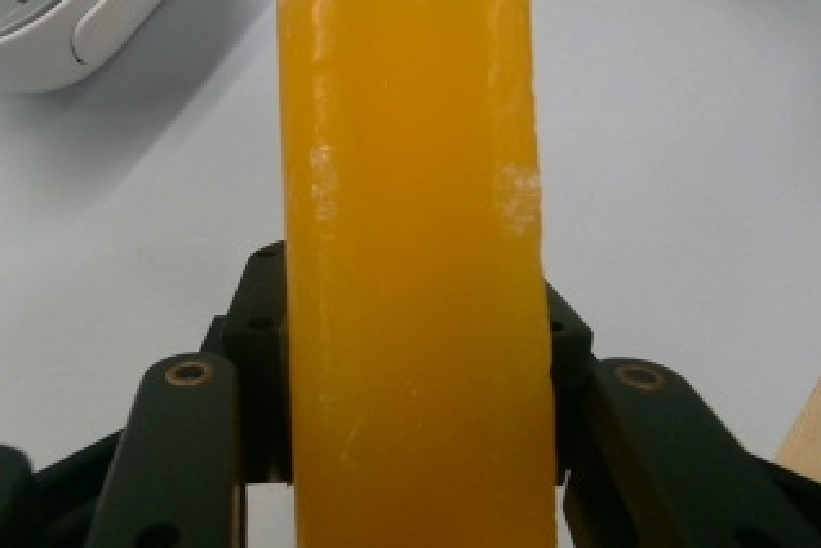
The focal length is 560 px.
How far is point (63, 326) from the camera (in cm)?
19.1
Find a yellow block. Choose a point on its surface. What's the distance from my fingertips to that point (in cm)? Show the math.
Where the fingertips would meet: pixel (396, 312), depth ≈ 11.2 cm
Yellow block: pixel (419, 355), depth ≈ 7.3 cm
Forward = object depth − fingertip depth = 7.3 − 11.2 = -3.9 cm
Right of the fingertips ≈ 0.0 cm
Down from the fingertips ≈ 0.5 cm
Straight-line distance = √(forward² + right² + down²) = √((-3.9)² + 0.0² + 0.5²) = 3.9 cm
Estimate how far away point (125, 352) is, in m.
0.190
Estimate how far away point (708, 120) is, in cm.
21.8
